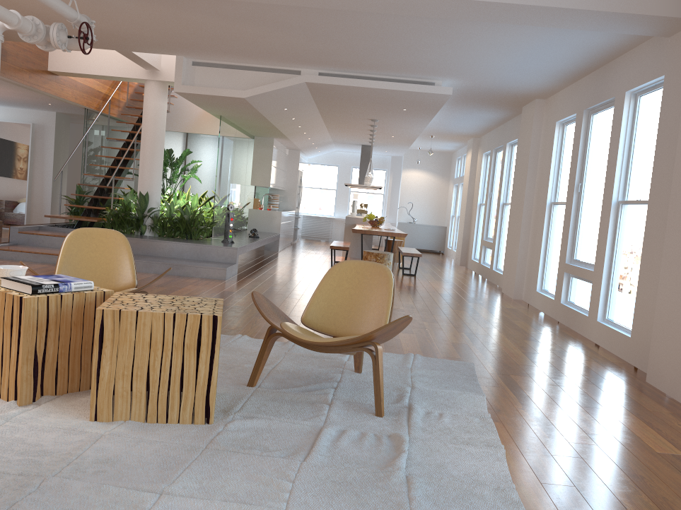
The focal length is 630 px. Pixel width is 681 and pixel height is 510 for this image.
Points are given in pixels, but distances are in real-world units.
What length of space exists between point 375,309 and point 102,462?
5.86 feet

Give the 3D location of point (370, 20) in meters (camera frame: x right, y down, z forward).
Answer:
(0.27, -2.07, 5.52)

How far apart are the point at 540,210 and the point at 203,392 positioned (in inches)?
244

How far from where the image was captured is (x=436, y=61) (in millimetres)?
6795

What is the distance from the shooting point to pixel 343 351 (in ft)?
11.0

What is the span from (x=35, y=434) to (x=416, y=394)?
6.58 feet

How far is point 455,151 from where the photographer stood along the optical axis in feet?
53.5

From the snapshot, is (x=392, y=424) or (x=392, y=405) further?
(x=392, y=405)

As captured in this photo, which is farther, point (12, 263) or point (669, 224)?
point (12, 263)

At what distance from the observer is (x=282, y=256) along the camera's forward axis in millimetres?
11684

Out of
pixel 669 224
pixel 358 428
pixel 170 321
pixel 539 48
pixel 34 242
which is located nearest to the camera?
pixel 170 321

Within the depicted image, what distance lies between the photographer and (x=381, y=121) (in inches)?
419

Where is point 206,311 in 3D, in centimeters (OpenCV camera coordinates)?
(-63, 27, 295)

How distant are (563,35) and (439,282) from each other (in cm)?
491

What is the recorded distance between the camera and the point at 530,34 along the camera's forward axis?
5475 mm

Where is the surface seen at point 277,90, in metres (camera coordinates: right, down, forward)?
(-0.78, -2.04, 7.75)

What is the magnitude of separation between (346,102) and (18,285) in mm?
6532

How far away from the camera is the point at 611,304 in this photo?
5.77 meters

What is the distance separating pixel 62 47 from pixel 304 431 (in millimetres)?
4065

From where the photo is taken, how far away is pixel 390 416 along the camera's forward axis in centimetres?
326

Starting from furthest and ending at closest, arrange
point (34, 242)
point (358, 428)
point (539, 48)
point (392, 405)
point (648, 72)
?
point (34, 242) → point (539, 48) → point (648, 72) → point (392, 405) → point (358, 428)

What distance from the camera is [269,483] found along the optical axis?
7.75 feet

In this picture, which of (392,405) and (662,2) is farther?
(662,2)
